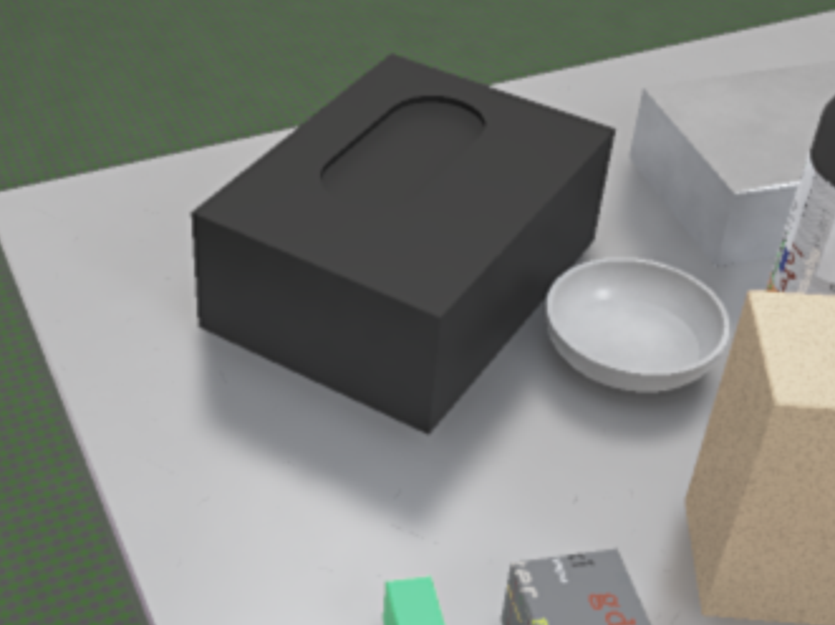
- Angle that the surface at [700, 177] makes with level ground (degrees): 89°
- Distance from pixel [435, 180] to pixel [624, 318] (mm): 128 millimetres
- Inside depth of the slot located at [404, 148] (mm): 4 millimetres
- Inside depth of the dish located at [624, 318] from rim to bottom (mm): 20 millimetres
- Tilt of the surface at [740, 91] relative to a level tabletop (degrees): 0°
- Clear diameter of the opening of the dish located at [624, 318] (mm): 87 millimetres
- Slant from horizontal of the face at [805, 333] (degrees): 0°
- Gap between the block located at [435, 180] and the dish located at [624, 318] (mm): 9 millimetres
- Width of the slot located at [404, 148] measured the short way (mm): 53 millimetres
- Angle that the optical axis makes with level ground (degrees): 40°
